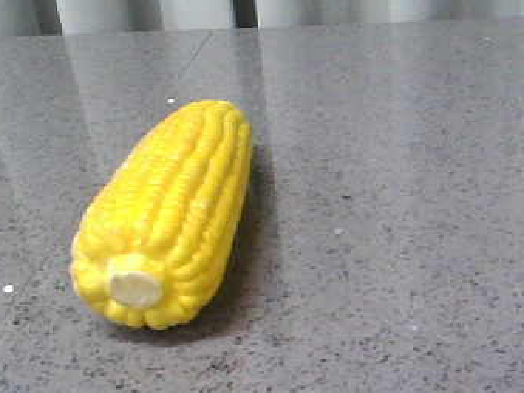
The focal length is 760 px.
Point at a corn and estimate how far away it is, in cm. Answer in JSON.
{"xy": [150, 252], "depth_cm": 24.2}
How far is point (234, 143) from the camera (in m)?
0.322
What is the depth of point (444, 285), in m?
0.284
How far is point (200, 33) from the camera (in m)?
0.661
